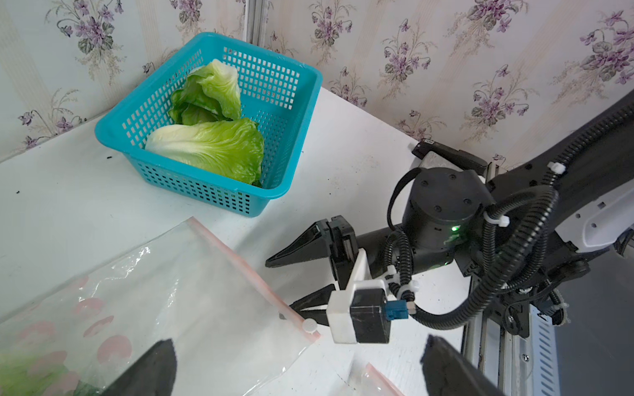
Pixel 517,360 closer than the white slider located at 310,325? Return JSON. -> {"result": false}
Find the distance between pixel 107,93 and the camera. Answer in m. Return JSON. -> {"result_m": 0.52}
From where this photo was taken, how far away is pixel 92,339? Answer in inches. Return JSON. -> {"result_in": 12}
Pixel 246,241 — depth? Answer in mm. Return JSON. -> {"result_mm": 429}
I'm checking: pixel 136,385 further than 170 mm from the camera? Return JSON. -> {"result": false}
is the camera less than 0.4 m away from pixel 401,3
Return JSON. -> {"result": false}
